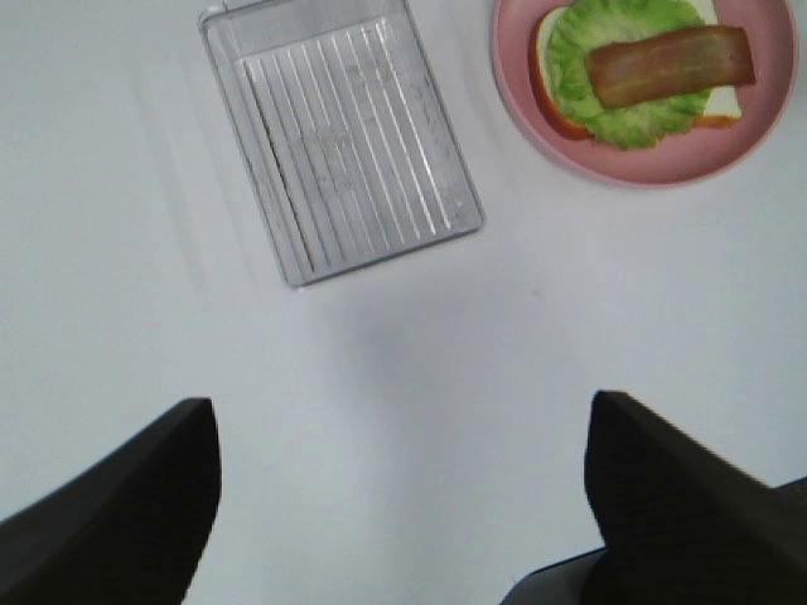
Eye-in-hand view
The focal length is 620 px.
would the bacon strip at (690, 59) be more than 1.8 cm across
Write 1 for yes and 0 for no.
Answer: 1
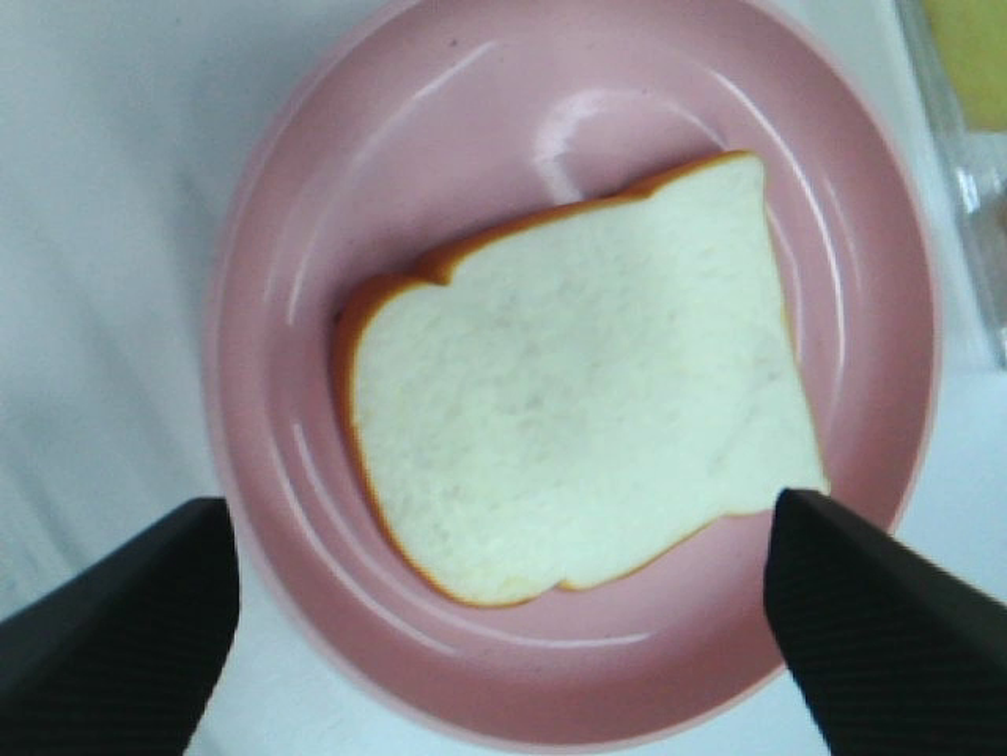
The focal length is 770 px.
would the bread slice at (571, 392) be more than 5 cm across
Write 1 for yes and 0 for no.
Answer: 1
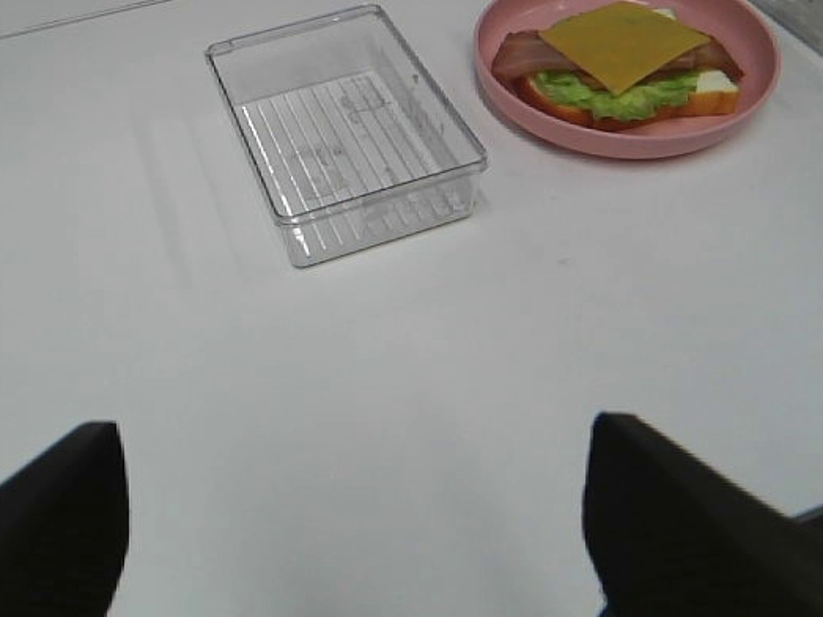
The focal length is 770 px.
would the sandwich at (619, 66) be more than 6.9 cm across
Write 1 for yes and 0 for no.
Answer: 1
